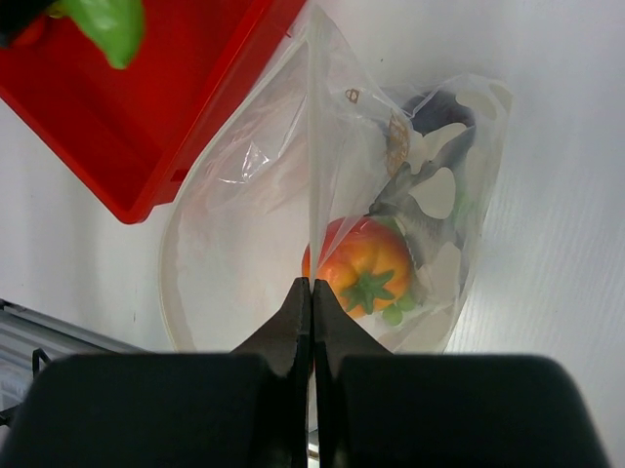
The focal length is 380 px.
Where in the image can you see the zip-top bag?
(239, 223)

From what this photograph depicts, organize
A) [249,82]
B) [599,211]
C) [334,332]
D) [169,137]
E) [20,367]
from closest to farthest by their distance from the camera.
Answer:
1. [334,332]
2. [599,211]
3. [249,82]
4. [169,137]
5. [20,367]

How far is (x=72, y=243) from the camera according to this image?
514 mm

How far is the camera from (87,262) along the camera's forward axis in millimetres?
510

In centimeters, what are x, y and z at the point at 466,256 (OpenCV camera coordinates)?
(13.4, 1.7, 34.1)

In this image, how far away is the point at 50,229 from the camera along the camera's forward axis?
0.52m

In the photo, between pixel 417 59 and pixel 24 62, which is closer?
pixel 417 59

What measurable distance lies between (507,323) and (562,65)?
0.713 ft

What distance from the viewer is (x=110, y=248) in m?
0.49

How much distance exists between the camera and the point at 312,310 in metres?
0.11

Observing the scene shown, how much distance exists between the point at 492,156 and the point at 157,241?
1.233 feet

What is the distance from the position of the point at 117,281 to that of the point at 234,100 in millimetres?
290

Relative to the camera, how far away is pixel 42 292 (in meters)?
0.55

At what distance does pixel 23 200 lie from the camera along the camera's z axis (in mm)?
533

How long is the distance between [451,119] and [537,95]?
0.220ft

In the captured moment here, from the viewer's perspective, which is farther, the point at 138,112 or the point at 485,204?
the point at 138,112

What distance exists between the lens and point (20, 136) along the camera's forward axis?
1.683ft

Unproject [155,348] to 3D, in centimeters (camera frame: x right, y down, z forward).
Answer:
(-20.9, 14.4, 49.4)
